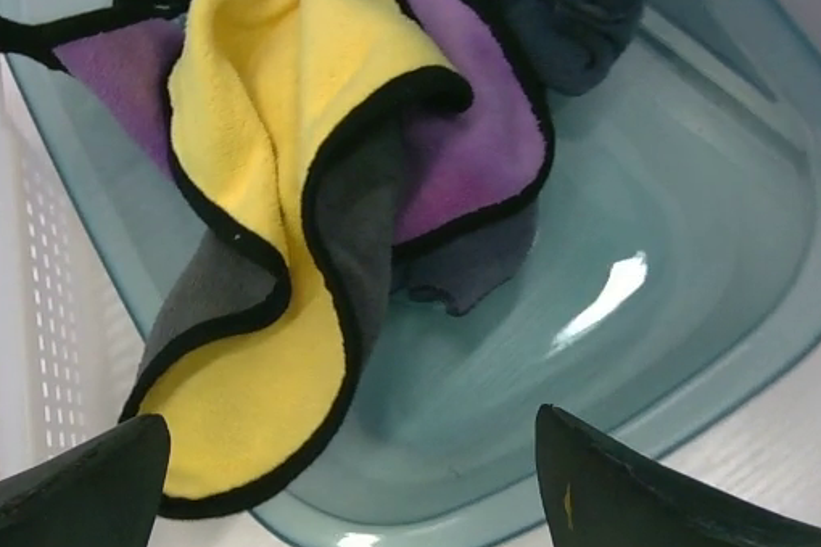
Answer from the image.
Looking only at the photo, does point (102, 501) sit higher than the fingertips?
no

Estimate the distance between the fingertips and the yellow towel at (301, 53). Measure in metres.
approx. 0.138 meters

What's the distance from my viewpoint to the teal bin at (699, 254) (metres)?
approx. 0.291 meters

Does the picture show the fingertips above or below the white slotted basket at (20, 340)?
below

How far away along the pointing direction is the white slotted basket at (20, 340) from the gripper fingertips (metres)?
approx. 0.068 meters

